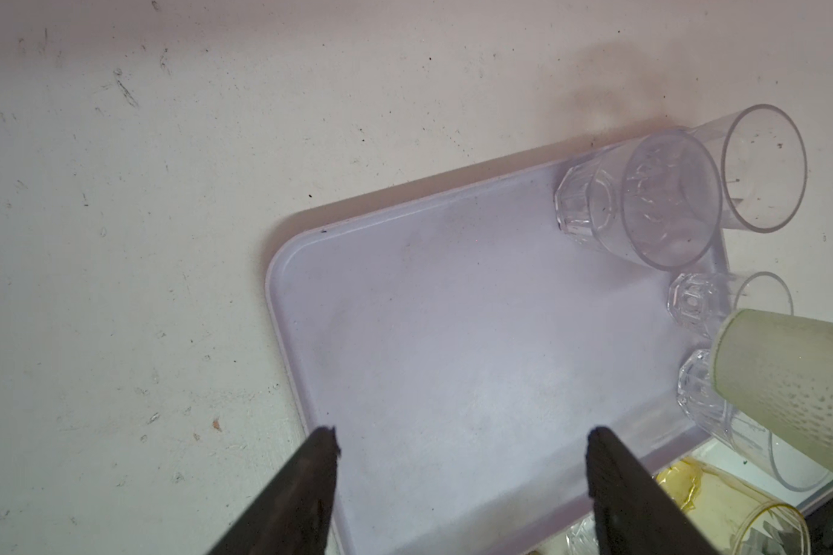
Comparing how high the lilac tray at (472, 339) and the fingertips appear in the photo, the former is higher.
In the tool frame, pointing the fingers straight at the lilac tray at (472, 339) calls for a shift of 1.1 centimetres right and 12.4 centimetres down.
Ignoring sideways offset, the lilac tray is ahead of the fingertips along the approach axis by 17.8 centimetres.
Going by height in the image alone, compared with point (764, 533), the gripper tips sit higher.
